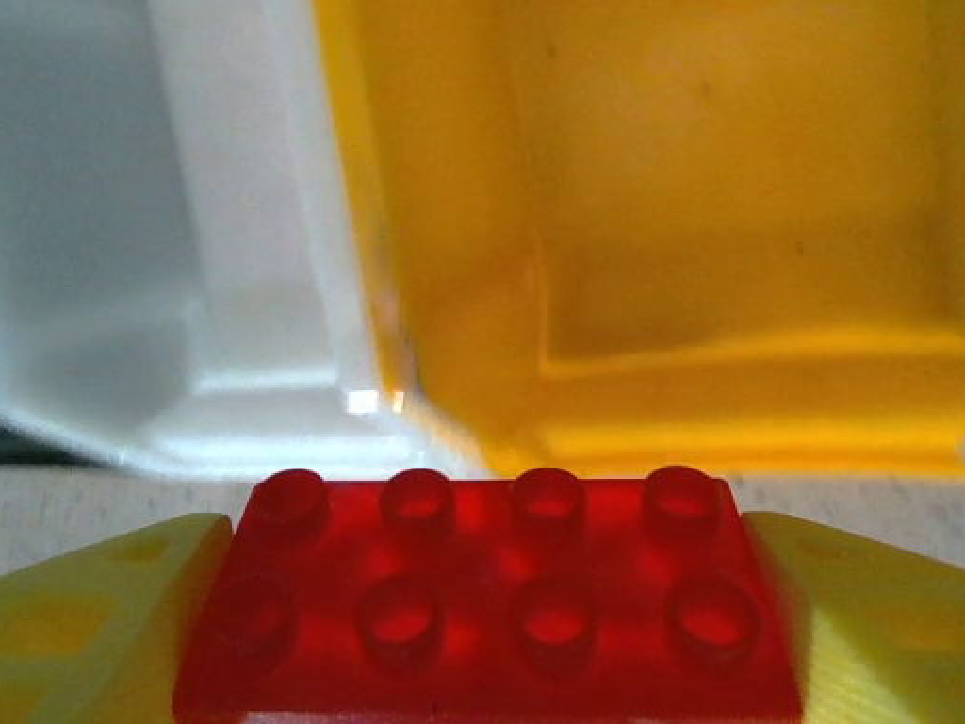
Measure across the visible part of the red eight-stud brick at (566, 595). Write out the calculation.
Real size: about 6.2 cm
Opposite edges: (207, 597), (778, 595)
Apparent size = sqrt((778 - 207)^2 + (597 - 595)^2) = 571 px
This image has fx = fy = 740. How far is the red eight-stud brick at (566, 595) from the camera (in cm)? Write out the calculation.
Distance from the camera = focal length * real size / apparent size = 740 * 6.2 / 571 = 8.0 cm
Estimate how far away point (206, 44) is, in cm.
23.5
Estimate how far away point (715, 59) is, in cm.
17.9
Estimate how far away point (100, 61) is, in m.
0.224
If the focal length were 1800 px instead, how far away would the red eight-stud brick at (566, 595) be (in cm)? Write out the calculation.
Distance from the camera = focal length * real size / apparent size = 1800 * 6.2 / 571 = 19.5 cm
